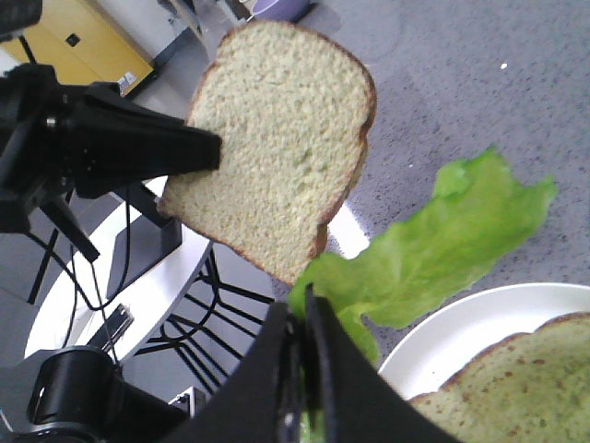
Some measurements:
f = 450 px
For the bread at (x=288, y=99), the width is 10.4 centimeters.
